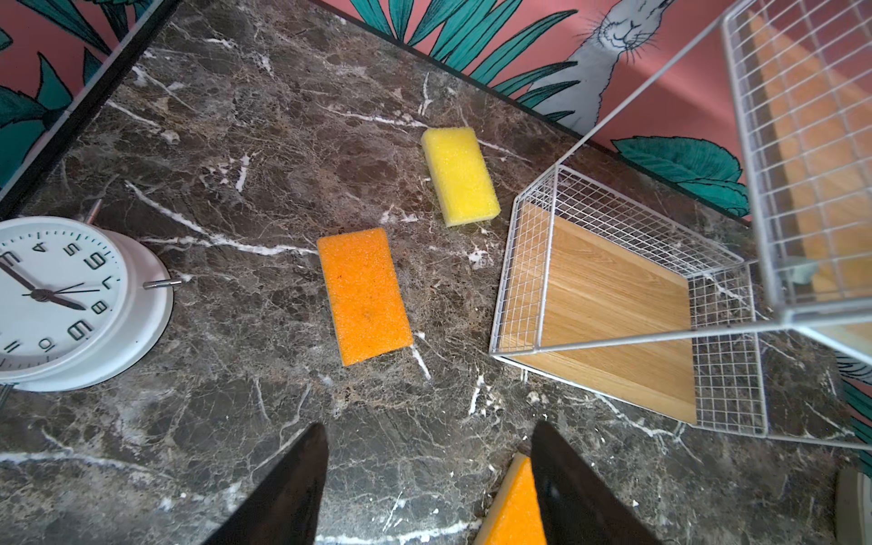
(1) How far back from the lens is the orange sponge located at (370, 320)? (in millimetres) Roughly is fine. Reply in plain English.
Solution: Seen from the camera, the orange sponge located at (370, 320) lies at a depth of 290 millimetres.
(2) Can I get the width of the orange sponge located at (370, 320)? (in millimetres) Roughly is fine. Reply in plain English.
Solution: The orange sponge located at (370, 320) is roughly 66 millimetres across.
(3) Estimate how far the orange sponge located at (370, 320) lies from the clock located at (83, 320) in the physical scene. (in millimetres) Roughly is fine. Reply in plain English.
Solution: The distance of the clock located at (83, 320) from the orange sponge located at (370, 320) is about 199 millimetres.
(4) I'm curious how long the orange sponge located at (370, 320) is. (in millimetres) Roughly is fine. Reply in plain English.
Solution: In the real world, the longest dimension of the orange sponge located at (370, 320) is about 115 millimetres.
